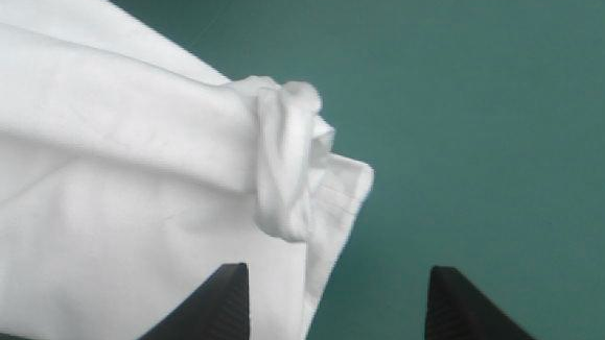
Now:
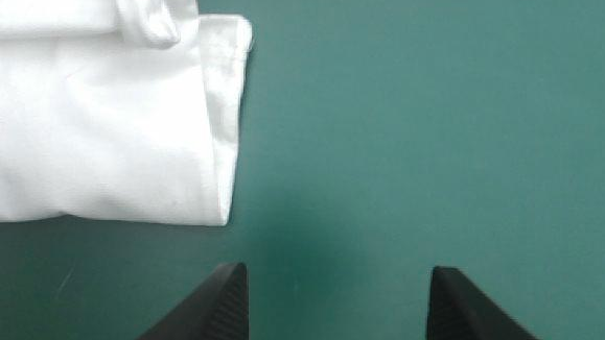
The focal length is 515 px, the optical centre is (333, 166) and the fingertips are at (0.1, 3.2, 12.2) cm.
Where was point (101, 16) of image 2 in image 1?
[232, 172]
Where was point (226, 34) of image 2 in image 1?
[344, 178]
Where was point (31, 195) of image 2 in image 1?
[91, 335]
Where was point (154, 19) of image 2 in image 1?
[295, 211]
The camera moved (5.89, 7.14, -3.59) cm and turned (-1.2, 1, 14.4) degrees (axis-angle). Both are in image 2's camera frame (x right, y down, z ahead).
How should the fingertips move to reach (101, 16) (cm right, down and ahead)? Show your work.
Match in image 1: (232, 172)
Lens distortion: small
Without the rotation = (232, 172) rotated by (1.2, -1, -14.4) degrees = (226, 187)
Parallax in y = 187 - 16 = 171 px
Pixels from centre = 187 - 166 = 21 px
Depth = (focal length · move down - pixels from centre · move ahead) / parallax = (515 · 7.14 - 21 · (-3.59)) / 171 = (3677.1 - (-75.39)) / 171 = 3752.49 / 171 = 21.9 cm
Right of the camera = (x - centre x) · depth / focal length = (101 - 333) · 21.9 / 515 = -9.9 cm
Down from the camera = (y - centre y) · depth / focal length = (16 - 166) · 21.9 / 515 = -6.4 cm
Offset = (right, down, depth) - fingertips = (-9.9, -6.4, 21.9) - (0.1, 3.2, 12.2) = (-10.0, -9.6, 9.7) cm
Between the fingers? no
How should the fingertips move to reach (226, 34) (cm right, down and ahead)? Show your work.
Match in image 1: (344, 178)
Lens distortion: small
Without the rotation = (344, 178) rotated by (1.2, -1, -14.4) degrees = (336, 165)
Parallax in y = 165 - 34 = 131 px
Pixels from centre = 165 - 166 = -1 px
Depth = (focal length · move down - pixels from centre · move ahead) / parallax = (515 · 7.14 - (-1) · (-3.59)) / 131 = (3677.1 - 3.59) / 131 = 3673.51 / 131 = 28.0 cm
Right of the camera = (x - centre x) · depth / focal length = (226 - 333) · 28.0 / 515 = -5.8 cm
Down from the camera = (y - centre y) · depth / focal length = (34 - 166) · 28.0 / 515 = -7.2 cm
Offset = (right, down, depth) - fingertips = (-5.8, -7.2, 28.0) - (0.1, 3.2, 12.2) = (-5.9, -10.4, 15.8) cm
Between the fingers? no
